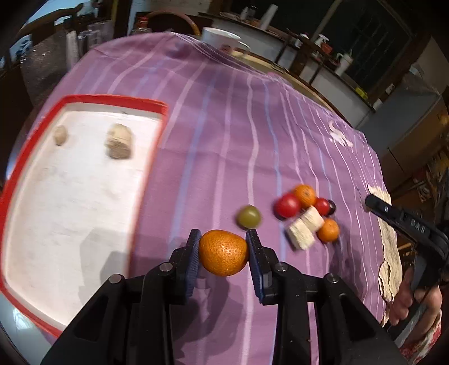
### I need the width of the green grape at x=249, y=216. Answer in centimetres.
2.8 centimetres

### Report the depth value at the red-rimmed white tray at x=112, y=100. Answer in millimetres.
192 millimetres

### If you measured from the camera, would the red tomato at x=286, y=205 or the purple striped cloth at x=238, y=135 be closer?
the red tomato

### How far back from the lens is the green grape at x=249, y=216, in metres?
0.181 metres

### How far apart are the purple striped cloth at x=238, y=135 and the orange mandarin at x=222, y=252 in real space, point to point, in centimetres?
20.1 centimetres

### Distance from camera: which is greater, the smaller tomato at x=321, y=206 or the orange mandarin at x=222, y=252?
the smaller tomato

